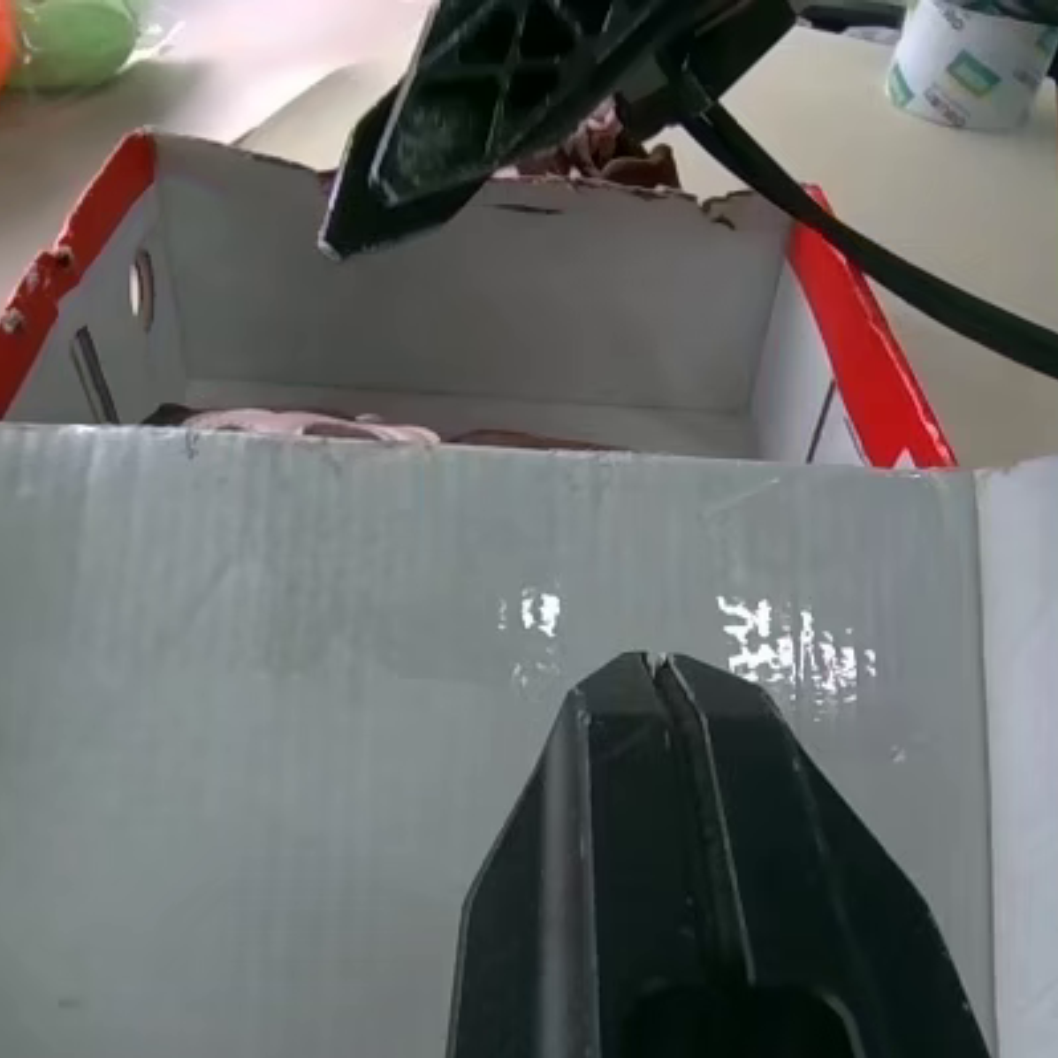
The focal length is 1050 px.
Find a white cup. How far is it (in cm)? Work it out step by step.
Pixel: (971, 59)
Edge pixels: (895, 51), (1037, 85)
Span in pixels = √((1037 - 895)² + (85 - 51)²) = 146 px
Actual span ≈ 7.5 cm
Distance from the camera = focal length · actual span / span in pixels = 1050 · 7.5 / 146 = 53.9 cm
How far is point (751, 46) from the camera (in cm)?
17.5
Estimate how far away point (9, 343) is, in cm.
19.3
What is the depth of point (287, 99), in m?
0.467
